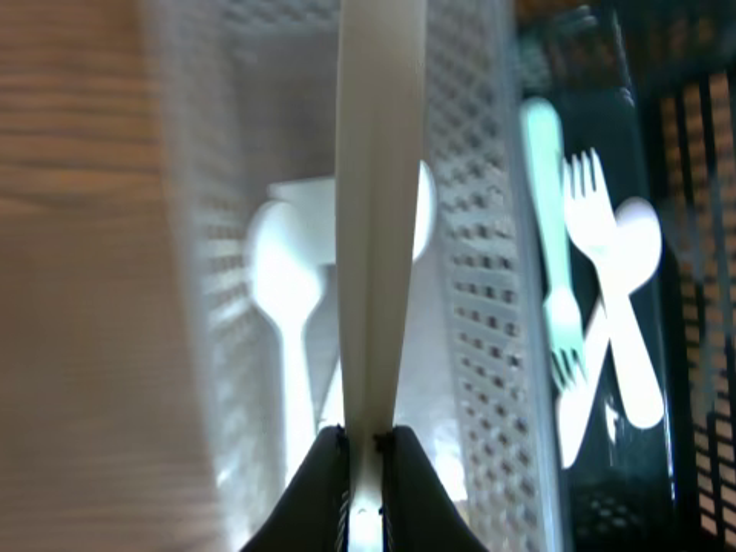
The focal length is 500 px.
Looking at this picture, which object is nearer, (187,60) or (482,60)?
(482,60)

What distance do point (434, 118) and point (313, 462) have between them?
0.220 metres

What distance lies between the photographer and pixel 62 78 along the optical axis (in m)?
0.247

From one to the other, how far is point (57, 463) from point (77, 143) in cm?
16.8

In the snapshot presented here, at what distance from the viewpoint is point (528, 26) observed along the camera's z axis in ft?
0.621

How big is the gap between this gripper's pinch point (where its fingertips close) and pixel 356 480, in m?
0.007

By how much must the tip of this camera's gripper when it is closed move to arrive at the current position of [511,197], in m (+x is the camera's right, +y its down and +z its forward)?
(0.057, -0.064, 0.093)

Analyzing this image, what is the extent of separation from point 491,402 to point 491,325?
3.8cm

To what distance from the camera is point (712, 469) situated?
0.276m

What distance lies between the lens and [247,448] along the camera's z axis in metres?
0.270

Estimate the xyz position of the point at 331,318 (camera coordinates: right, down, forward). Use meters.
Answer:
(-0.020, 0.023, 0.271)

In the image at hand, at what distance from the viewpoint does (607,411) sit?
0.955ft

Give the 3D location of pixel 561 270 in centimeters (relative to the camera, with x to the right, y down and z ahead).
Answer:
(10.5, -0.3, 27.2)

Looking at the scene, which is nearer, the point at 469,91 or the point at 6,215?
the point at 469,91

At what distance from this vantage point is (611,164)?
0.276m

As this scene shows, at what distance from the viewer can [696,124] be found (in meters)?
0.245

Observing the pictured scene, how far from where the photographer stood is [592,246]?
0.274m

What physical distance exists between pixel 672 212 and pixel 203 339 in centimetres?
26.1

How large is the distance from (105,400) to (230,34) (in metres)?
0.203

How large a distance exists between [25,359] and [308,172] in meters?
0.177

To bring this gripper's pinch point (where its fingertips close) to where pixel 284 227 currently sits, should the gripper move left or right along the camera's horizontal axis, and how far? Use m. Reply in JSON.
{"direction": "left", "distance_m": 0.042}

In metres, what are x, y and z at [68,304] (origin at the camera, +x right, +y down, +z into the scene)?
(-0.155, 0.015, 0.254)

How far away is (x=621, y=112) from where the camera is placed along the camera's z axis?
27.6 cm

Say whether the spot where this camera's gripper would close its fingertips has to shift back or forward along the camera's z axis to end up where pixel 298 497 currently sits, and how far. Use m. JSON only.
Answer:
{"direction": "back", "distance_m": 0.030}
